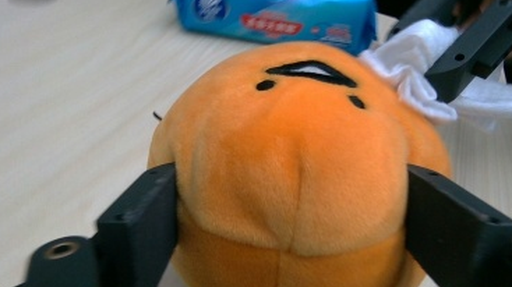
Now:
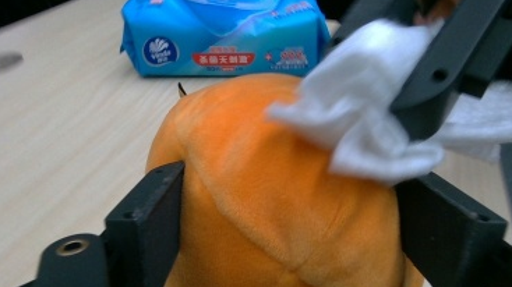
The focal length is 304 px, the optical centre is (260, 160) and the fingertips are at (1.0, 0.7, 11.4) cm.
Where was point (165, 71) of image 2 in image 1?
[210, 28]
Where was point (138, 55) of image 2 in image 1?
[187, 7]
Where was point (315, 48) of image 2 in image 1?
[361, 30]
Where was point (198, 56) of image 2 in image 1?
[247, 18]
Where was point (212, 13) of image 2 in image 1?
out of view
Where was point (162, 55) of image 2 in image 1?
[211, 11]
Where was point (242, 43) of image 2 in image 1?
[292, 12]
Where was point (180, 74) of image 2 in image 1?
[224, 34]
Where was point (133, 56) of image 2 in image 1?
[181, 7]
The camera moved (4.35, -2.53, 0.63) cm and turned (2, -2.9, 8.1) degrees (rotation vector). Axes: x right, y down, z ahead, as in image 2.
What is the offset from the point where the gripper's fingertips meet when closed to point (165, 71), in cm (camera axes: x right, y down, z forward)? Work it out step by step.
In image 1: (210, 28)
Lens distortion: small
Without the rotation = (210, 28) rotated by (-2, 2.9, -8.1) degrees = (209, 48)
Disparity in x = 209 - 165 = 44 px
Pixels from centre = 209 - 260 = -51 px
Depth = (focal length · move right - pixels from centre · move ahead) / disparity = (304 · 4.35 - (-51) · 0.63) / 44 = (1322.4 - (-32.13)) / 44 = 1354.53 / 44 = 30.8 cm
Right of the camera = (x - centre x) · depth / focal length = (165 - 260) · 30.8 / 304 = -9.6 cm
Down from the camera = (y - centre y) · depth / focal length = (71 - 160) · 30.8 / 304 = -9.0 cm
From the fingertips = (right, down, depth) - fingertips = (-9.6, -9.0, 30.8) - (1.0, 0.7, 11.4) = (-10.6, -9.7, 19.4) cm
Between the fingers? no
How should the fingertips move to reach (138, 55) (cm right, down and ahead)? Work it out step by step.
In image 1: (187, 7)
Lens distortion: small
Without the rotation = (187, 7) rotated by (-2, 2.9, -8.1) degrees = (185, 32)
Disparity in x = 185 - 138 = 47 px
Pixels from centre = 185 - 260 = -75 px
Depth = (focal length · move right - pixels from centre · move ahead) / disparity = (304 · 4.35 - (-75) · 0.63) / 47 = (1322.4 - (-47.25)) / 47 = 1369.65 / 47 = 29.1 cm
Right of the camera ≈ -11.8 cm
Down from the camera ≈ -10.2 cm
From the fingertips = (right, down, depth) - fingertips = (-11.8, -10.2, 29.1) - (1.0, 0.7, 11.4) = (-12.8, -10.9, 17.7) cm
Between the fingers? no
